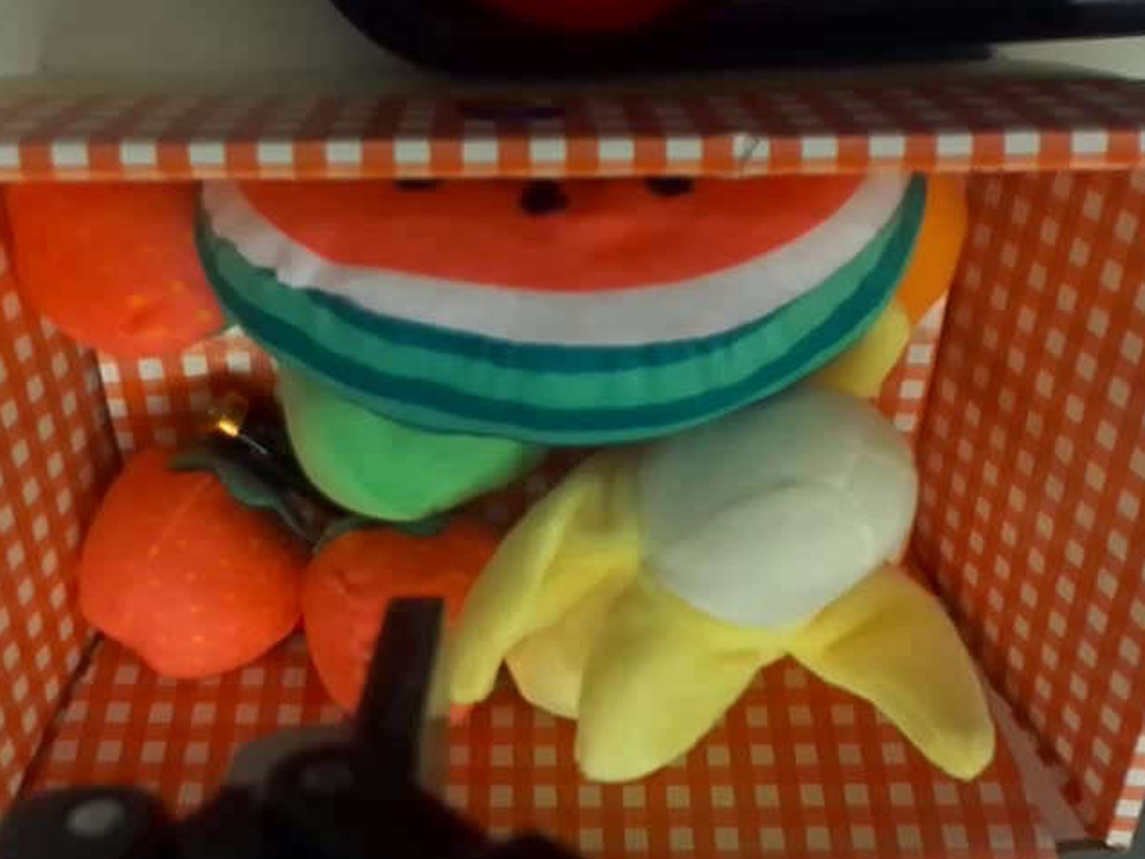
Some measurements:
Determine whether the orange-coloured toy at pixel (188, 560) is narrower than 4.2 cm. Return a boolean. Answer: False
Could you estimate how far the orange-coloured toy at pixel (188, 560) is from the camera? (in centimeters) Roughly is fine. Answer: About 31 cm.
